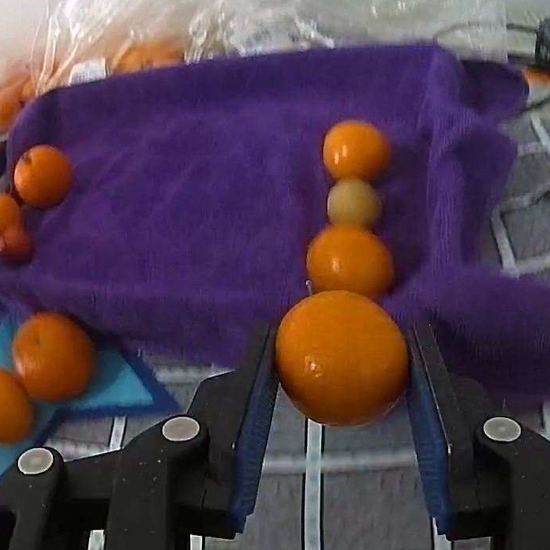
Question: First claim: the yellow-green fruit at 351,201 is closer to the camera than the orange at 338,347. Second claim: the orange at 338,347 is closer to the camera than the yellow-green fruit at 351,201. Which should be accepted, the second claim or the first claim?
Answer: The second claim

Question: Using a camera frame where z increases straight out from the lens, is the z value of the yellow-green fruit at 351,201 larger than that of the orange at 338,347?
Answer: Yes

